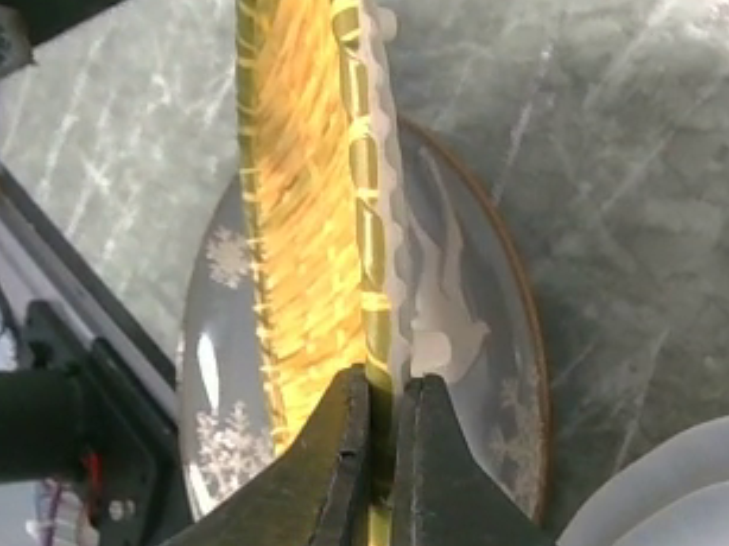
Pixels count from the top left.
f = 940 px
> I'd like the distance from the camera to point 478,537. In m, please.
Its depth is about 0.081 metres.
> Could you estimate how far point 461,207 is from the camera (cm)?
Somewhere near 29.2 centimetres.
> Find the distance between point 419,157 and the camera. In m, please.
I'd say 0.307 metres.
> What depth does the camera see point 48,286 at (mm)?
Somewhere near 609 millimetres.
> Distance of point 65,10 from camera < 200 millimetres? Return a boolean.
False
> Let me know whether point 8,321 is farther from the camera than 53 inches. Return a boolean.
False
